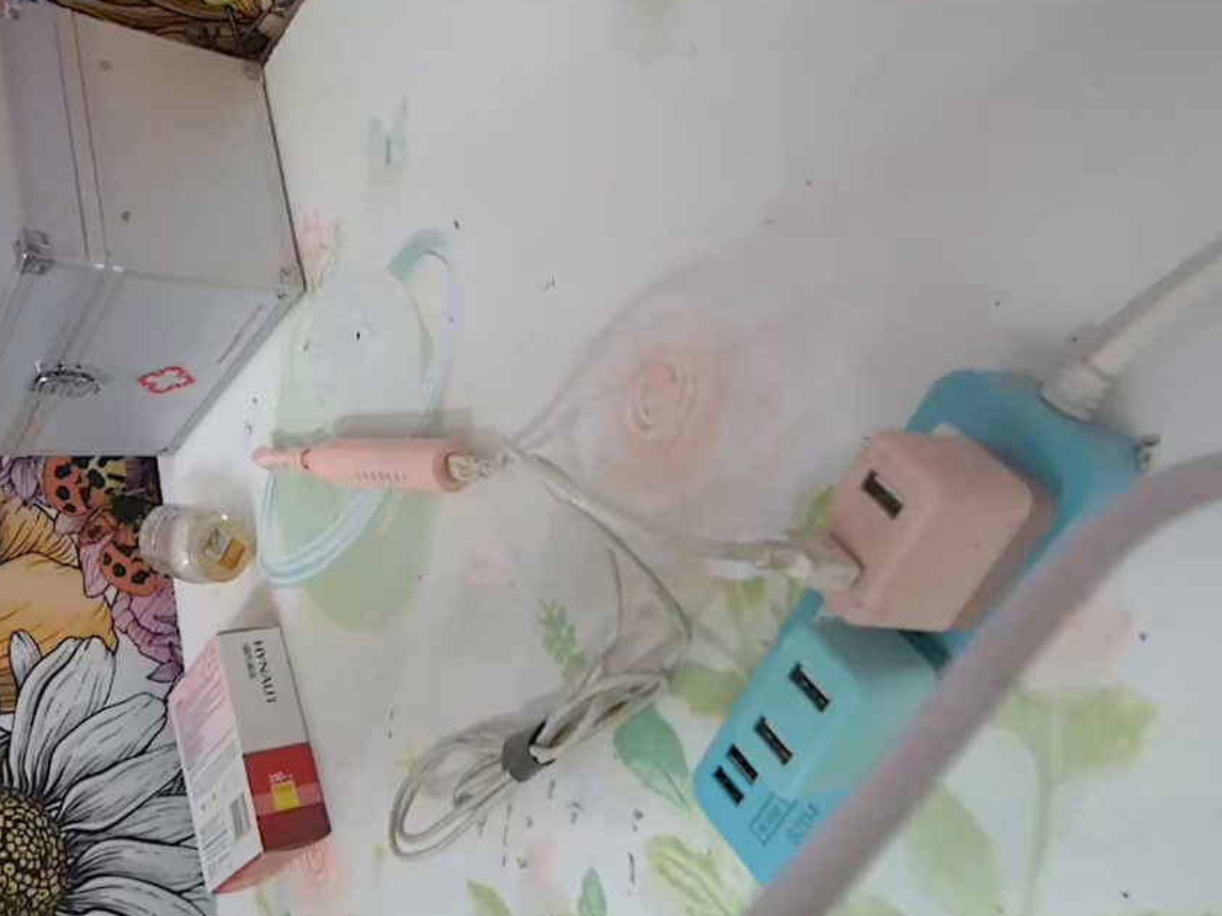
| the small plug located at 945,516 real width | 5.0 cm. |
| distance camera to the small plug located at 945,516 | 22.0 cm. |
